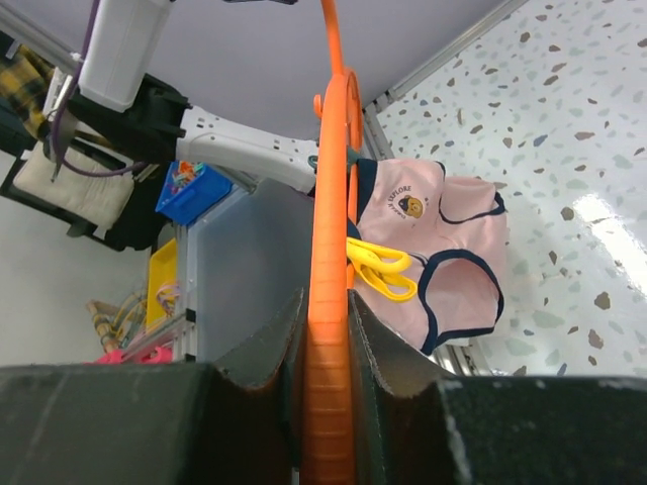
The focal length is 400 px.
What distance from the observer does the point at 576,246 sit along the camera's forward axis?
18.41 inches

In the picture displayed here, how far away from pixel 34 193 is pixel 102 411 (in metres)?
2.25

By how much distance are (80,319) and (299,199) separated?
147.9 cm

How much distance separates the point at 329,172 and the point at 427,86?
2.198ft

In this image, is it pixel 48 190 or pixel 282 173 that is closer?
pixel 282 173

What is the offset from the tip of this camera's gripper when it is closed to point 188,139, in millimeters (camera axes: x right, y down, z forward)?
(-180, -156, 354)

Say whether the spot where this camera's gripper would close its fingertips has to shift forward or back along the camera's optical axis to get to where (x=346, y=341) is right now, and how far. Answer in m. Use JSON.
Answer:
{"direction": "back", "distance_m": 0.039}

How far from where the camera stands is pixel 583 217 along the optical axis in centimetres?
47.5

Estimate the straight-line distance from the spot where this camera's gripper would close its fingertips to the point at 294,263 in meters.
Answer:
0.60

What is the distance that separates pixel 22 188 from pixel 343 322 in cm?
220.8

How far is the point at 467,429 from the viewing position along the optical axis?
0.099 feet

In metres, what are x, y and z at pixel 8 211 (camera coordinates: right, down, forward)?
(-1.516, -0.173, 1.844)

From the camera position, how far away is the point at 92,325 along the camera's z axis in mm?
1773

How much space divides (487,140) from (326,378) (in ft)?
1.93

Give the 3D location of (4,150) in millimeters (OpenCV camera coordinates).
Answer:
(-1523, -459, 1829)

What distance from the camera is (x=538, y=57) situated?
0.60m

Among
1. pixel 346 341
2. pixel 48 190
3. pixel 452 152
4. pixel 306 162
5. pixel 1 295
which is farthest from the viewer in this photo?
pixel 48 190

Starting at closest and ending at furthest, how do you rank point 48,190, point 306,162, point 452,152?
point 306,162 → point 452,152 → point 48,190

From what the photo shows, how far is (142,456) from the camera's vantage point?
29mm

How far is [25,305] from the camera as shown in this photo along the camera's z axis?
1.66m

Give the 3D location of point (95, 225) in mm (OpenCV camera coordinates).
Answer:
(-1194, -115, 1995)

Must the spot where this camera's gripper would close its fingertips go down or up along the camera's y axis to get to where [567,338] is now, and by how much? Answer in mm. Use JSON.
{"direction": "down", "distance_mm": 82}

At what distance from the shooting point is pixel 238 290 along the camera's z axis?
822 millimetres

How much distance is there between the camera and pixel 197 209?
101.1 cm

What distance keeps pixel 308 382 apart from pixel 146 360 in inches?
36.66

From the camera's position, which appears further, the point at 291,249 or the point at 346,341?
the point at 291,249
